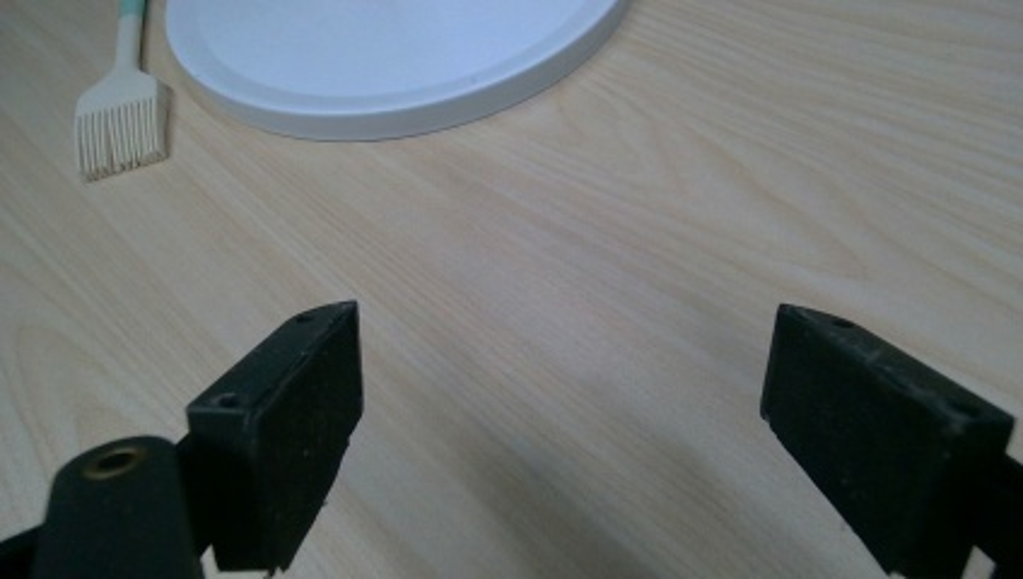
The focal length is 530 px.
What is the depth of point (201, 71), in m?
0.20
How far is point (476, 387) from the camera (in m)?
0.14
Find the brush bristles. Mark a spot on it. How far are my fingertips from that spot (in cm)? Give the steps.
Where the fingertips would meet: at (551, 330), depth ≈ 11.2 cm
Brush bristles: at (119, 129), depth ≈ 19.2 cm
Ahead = object depth − fingertip depth = 19.2 − 11.2 = 8.0 cm
Right of the fingertips ≈ -15.3 cm
Down from the fingertips ≈ -6.8 cm
Distance = √(ahead² + right² + down²) = √(8.0² + (-15.3)² + (-6.8)²) = 18.6 cm
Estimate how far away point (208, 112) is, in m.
0.20
